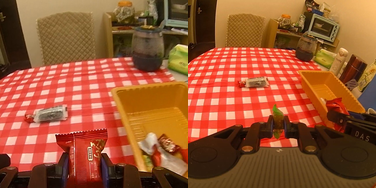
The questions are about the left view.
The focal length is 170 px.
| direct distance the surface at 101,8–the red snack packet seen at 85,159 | 141.3 centimeters |
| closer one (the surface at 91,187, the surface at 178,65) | the surface at 91,187 |
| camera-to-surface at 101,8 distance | 130.7 centimeters |
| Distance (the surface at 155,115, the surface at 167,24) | 96.9 centimeters |
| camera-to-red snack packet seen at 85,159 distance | 11.8 centimeters |
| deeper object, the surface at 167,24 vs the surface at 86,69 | the surface at 167,24 |
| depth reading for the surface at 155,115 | 40.6 centimeters |
